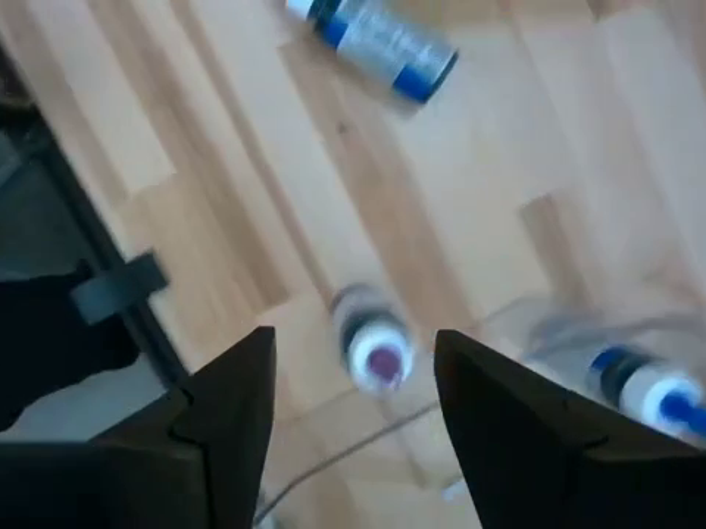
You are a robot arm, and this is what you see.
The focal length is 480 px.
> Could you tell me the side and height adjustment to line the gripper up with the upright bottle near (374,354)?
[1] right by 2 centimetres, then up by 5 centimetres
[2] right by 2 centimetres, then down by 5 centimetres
[2]
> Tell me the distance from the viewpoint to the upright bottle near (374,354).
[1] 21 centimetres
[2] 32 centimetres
[1]
